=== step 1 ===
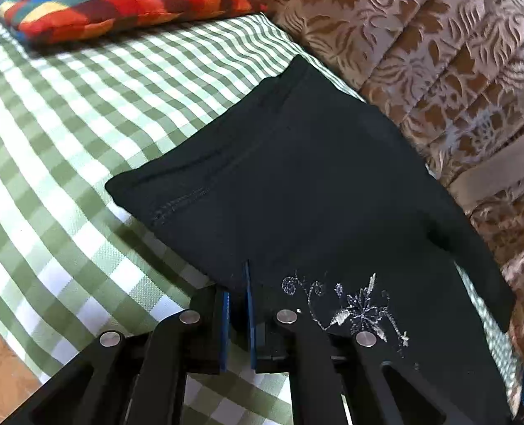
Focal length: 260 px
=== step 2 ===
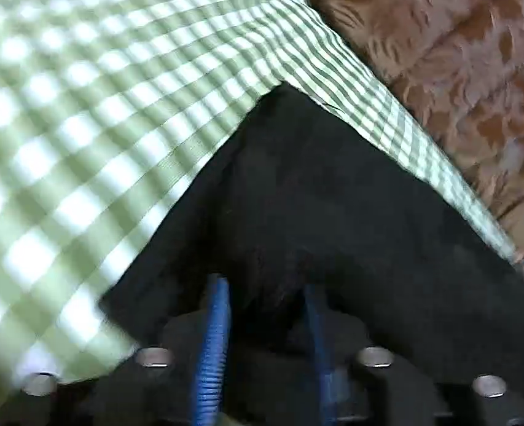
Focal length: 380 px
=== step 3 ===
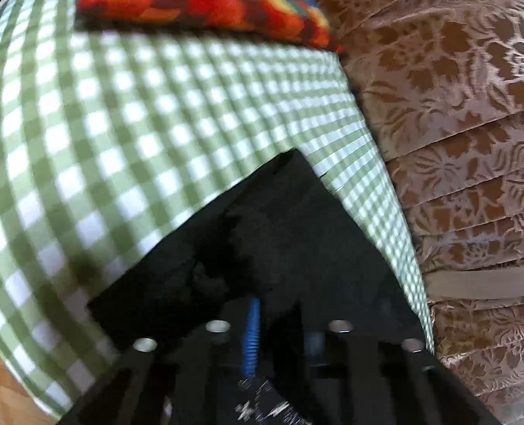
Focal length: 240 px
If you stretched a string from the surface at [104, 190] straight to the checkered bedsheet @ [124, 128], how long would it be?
roughly 0.048m

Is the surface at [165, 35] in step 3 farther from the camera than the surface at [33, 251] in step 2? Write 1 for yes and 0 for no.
1

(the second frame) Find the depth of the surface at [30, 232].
roughly 0.132m

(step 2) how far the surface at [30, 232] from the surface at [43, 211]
roughly 0.012m

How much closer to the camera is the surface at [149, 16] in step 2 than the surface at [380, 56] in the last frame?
0.089m

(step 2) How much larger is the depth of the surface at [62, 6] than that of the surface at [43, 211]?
roughly 0.053m

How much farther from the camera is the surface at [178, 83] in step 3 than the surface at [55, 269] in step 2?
0.040m

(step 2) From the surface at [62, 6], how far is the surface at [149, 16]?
roughly 0.076m

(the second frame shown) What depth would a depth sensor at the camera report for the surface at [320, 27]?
roughly 0.465m

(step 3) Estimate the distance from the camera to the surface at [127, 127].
roughly 0.137m

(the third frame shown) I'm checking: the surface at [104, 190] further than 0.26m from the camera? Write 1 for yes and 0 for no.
0

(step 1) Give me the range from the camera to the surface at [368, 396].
roughly 0.049m

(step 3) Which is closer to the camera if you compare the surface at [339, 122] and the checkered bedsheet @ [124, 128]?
the checkered bedsheet @ [124, 128]

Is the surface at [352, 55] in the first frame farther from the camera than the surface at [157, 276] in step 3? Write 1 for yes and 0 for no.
1

